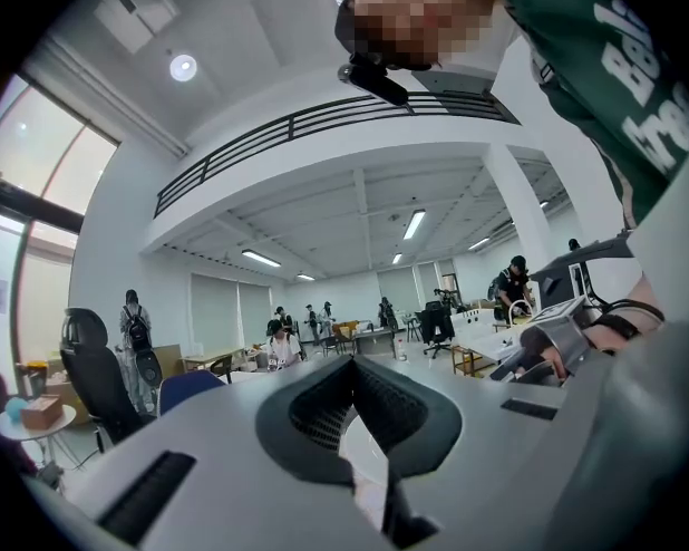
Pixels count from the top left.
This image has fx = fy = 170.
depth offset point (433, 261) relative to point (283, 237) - 1.57 metres.
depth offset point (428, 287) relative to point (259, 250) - 1.21 metres.
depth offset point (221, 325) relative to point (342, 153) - 2.19 metres.
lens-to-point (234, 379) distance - 1.33 metres.
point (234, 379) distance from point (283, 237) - 2.50 metres.
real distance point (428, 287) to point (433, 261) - 0.83 metres.
